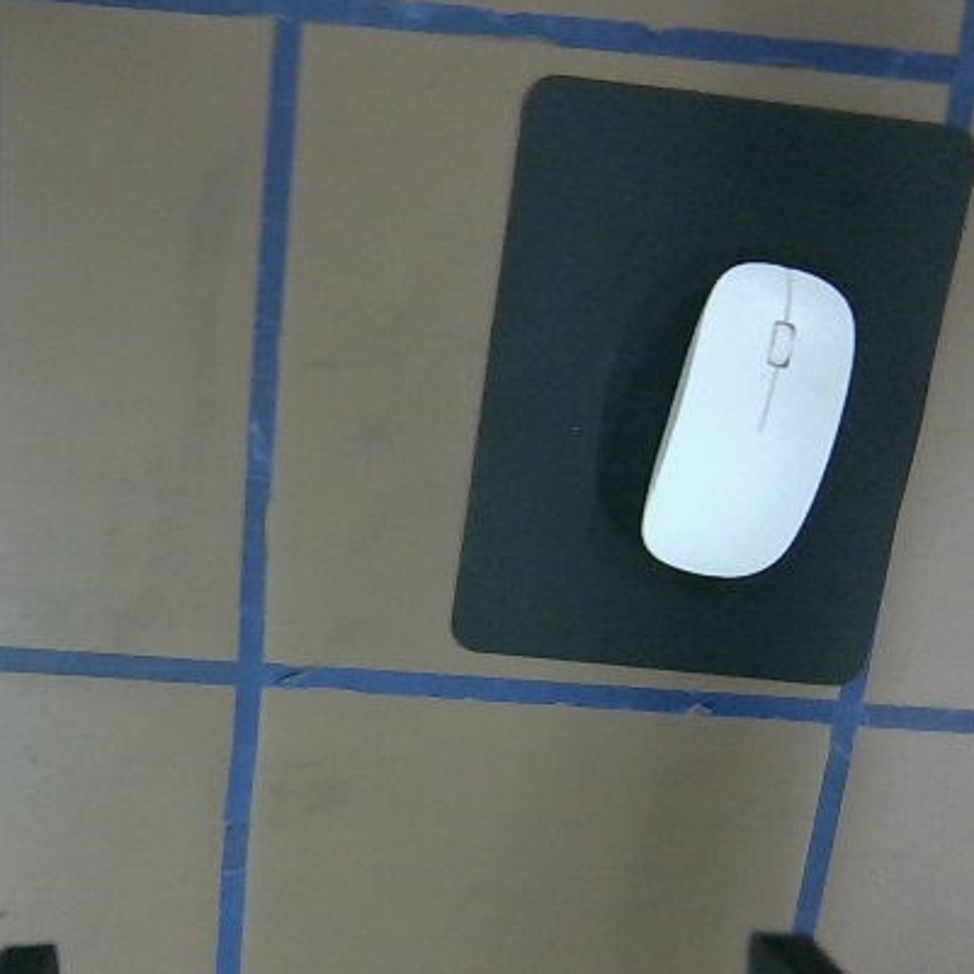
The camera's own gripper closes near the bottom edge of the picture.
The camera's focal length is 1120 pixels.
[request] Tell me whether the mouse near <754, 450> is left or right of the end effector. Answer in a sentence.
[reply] The side of the gripper that the mouse near <754, 450> is on is the right.
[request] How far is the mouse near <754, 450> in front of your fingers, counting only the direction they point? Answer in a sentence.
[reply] The remaining forward travel before the fingers are even with the mouse near <754, 450> is 244mm.
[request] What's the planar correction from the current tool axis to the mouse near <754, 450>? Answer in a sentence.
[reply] To line the gripper up with the mouse near <754, 450> in its own frame, it should move 143mm to the right and 73mm up.
